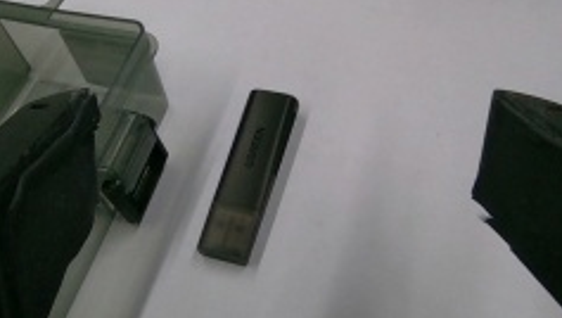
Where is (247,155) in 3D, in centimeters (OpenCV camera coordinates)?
(-1.1, -0.1, 17.2)

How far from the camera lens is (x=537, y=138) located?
0.276 ft

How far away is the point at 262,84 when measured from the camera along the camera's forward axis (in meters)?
0.199

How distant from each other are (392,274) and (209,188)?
0.213 feet

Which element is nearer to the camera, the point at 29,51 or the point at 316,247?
the point at 316,247

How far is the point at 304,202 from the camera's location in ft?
0.564

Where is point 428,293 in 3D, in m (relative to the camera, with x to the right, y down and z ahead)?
(0.043, 0.039, 0.156)

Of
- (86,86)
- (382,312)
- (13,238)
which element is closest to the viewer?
(13,238)

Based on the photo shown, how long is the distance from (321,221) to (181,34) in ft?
0.336

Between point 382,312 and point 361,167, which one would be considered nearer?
point 382,312

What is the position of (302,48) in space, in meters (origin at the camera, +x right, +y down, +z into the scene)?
(0.009, -0.045, 0.207)

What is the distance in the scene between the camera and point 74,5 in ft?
0.746

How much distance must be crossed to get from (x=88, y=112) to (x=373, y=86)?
0.411 ft

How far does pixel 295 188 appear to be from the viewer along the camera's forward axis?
175 mm

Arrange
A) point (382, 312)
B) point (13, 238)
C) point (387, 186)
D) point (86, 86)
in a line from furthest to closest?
1. point (86, 86)
2. point (387, 186)
3. point (382, 312)
4. point (13, 238)

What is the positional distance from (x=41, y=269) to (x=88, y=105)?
0.104 ft

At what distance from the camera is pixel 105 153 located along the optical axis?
0.146 meters

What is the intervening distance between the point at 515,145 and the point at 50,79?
179 mm

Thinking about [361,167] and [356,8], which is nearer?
[361,167]

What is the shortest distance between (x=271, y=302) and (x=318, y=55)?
0.098 meters

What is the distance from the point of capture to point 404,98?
0.192m

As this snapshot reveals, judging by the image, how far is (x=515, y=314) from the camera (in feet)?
0.497

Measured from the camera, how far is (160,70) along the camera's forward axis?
8.07 inches
